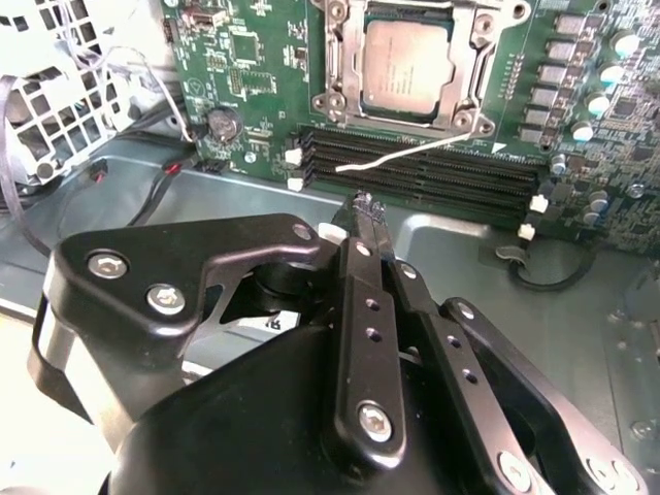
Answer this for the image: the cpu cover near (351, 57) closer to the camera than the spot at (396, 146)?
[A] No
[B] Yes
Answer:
[B] Yes
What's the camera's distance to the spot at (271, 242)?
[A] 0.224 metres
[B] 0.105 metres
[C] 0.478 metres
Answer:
[B] 0.105 metres
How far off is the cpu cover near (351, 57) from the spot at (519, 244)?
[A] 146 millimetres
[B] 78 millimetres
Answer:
[A] 146 millimetres
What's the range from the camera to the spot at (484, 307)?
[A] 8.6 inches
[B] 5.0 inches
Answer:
[A] 8.6 inches
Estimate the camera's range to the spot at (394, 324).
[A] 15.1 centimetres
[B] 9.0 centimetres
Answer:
[B] 9.0 centimetres
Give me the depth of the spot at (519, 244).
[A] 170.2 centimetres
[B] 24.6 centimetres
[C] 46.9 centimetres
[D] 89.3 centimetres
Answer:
[B] 24.6 centimetres
